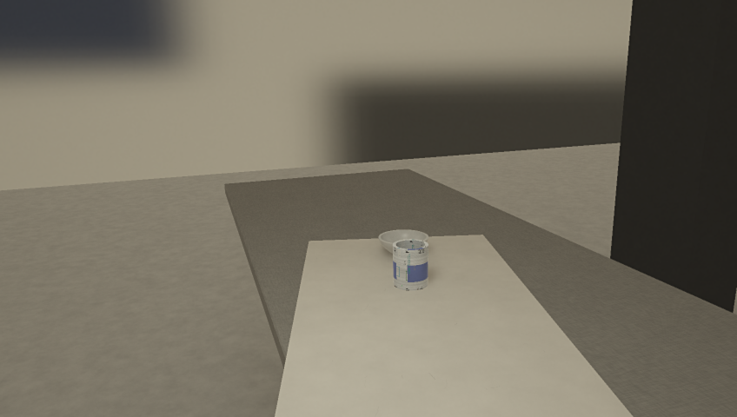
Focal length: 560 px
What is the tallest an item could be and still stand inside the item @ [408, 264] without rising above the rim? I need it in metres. 0.059
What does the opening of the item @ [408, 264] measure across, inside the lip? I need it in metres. 0.043
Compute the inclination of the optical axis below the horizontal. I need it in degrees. 14
